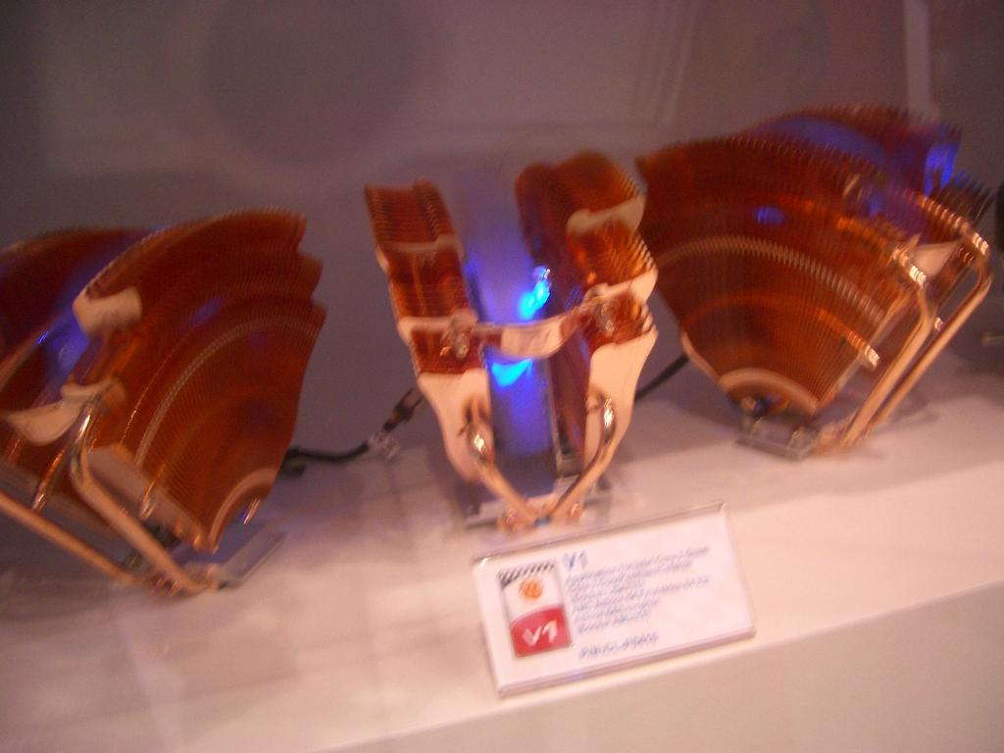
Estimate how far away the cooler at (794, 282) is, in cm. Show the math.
Edges: (657, 280), (992, 280)
Physical span: about 14.5 cm
Apparent span = 992 - 657 = 335 px
Focal length: about 1010 px
Distance from the camera = focal length * physical span / apparent span = 1010 * 14.5 / 335 = 43.7 cm
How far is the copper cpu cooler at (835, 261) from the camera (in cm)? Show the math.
Edges: (656, 279), (992, 276)
Physical span: about 14.5 cm
Apparent span = sqrt((992 - 656)^2 + (279 - 276)^2) = 336 px
Distance from the camera = focal length * physical span / apparent span = 1010 * 14.5 / 336 = 43.6 cm
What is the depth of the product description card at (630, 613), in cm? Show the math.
Edges: (481, 629), (742, 571)
Physical span: about 9.2 cm
Apparent span = sqrt((742 - 481)^2 + (629 - 571)^2) = 267 px
Distance from the camera = focal length * physical span / apparent span = 1010 * 9.2 / 267 = 34.8 cm
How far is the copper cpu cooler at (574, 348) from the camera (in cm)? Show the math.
Edges: (517, 178), (577, 519)
Physical span: about 13.9 cm
Apparent span = sqrt((577 - 517)^2 + (519 - 178)^2) = 346 px
Distance from the camera = focal length * physical span / apparent span = 1010 * 13.9 / 346 = 40.6 cm
